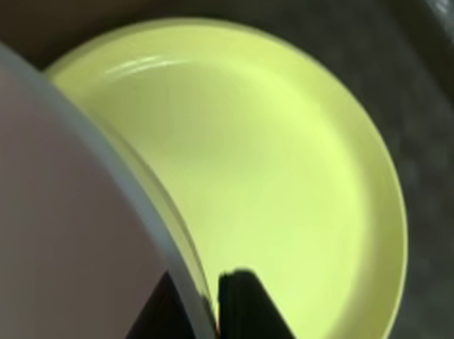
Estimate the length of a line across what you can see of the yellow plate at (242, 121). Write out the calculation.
Actual size ≈ 17.3 cm
Edges: (155, 22), (385, 338)
Size in the image = √((385 - 155)² + (338 - 22)²) = 391 px
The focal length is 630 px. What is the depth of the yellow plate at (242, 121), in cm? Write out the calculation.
Distance = focal length · actual size / size in the image = 630 · 17.3 / 391 = 27.9 cm
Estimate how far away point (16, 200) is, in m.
0.122
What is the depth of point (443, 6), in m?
0.328
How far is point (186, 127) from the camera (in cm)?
29.7
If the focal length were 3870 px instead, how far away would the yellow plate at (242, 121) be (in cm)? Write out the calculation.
Distance = focal length · actual size / size in the image = 3870 · 17.3 / 391 = 171.2 cm
